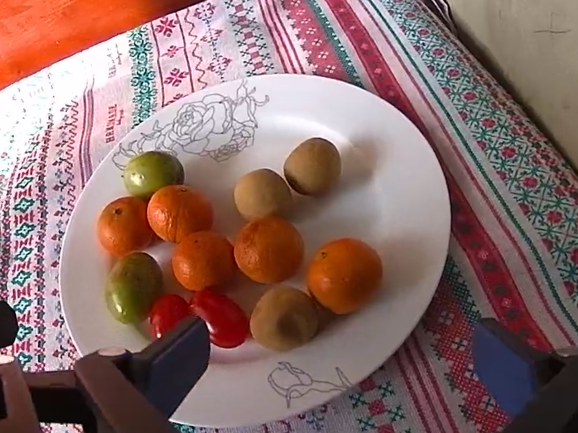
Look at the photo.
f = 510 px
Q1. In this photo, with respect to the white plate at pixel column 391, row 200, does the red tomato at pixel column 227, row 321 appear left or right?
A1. Left.

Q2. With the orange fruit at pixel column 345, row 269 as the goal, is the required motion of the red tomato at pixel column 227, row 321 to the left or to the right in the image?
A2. Right.

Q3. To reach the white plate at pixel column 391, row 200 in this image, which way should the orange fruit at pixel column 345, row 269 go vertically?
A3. Up.

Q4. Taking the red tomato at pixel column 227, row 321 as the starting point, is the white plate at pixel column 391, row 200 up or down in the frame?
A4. Up.

